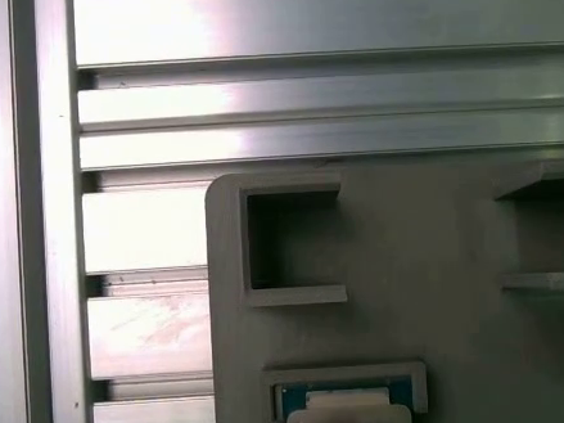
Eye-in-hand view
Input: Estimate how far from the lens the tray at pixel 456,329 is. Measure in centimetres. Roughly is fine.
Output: Depth: 18 cm.
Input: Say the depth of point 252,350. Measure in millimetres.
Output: 185 mm or so.
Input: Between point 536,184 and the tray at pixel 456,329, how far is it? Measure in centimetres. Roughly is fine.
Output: Roughly 6 cm.
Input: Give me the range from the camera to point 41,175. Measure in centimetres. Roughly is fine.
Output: 20 cm from the camera.
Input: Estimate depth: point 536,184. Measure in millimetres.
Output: Around 159 mm.
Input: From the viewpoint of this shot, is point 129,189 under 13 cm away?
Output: no
